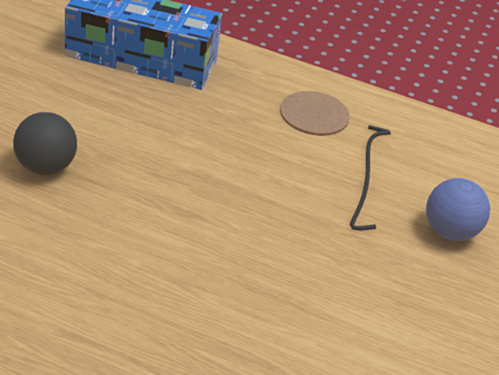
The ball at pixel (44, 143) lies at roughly 99 cm from the camera.
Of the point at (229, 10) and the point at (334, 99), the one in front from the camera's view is the point at (334, 99).
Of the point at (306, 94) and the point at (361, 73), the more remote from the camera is the point at (361, 73).
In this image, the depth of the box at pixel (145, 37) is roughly 116 cm.
